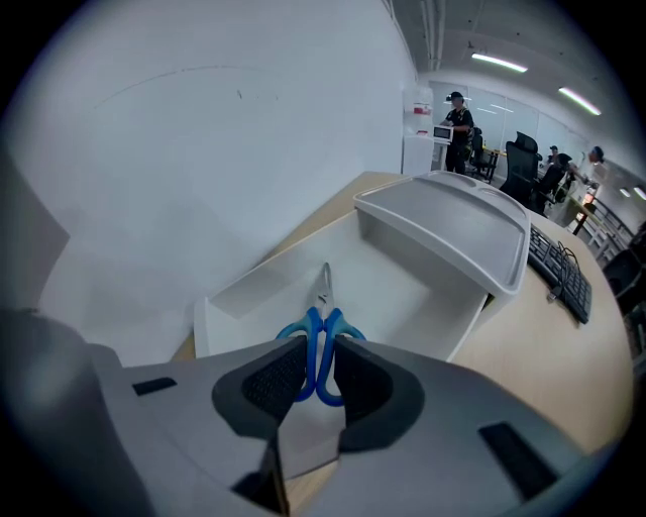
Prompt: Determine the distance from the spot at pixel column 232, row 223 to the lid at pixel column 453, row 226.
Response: 27.2 centimeters

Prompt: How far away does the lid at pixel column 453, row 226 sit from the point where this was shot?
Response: 12.1 centimeters

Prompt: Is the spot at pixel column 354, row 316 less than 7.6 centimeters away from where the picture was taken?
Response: no

